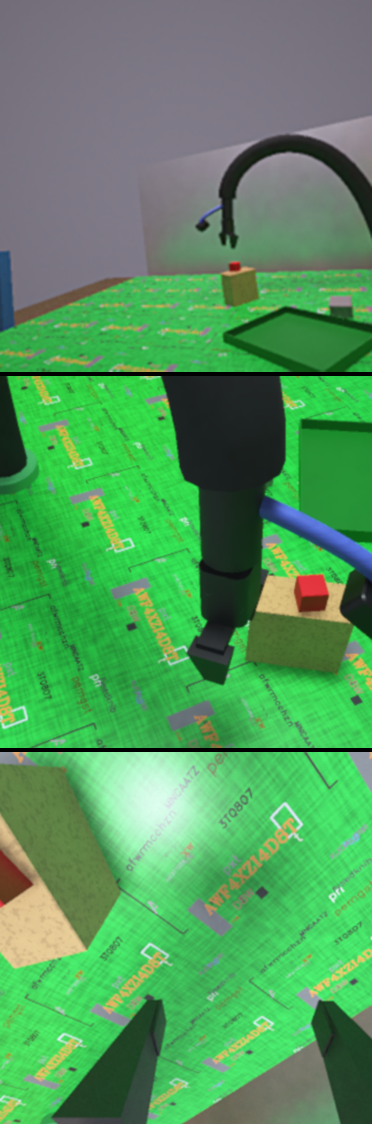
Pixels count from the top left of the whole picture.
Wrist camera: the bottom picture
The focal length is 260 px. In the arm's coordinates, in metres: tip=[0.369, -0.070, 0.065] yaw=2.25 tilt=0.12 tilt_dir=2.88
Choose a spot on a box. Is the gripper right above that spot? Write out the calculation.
Box: pixel (39, 849)
Going straight down, the gripper lands at: (213, 882)
Gap right in the picture ~ -0.099 m
Gap up in the picture ~ 0.051 m
Picture right, in the arm's axes = (cos(yaw), sin(yaw)) = (cos(2.25), sin(2.25)) = (-0.628, 0.778)
Picture up, in the arm's axes = (-sin(yaw), cos(yaw)) = (-0.778, -0.628)
Move = gap right * picture right + gap up * picture up = -0.099 * (-0.628, 0.778) + 0.051 * (-0.778, -0.628) = (0.022, -0.109) m
Target = tip + move = (0.369, -0.070) + (0.022, -0.109) = (0.391, -0.179) m
Distance to move = sqrt(0.022**2 + (-0.109)**2) = 0.111 m
Lined up (within 0.02 m)? 0.111 >= 0.02, so no
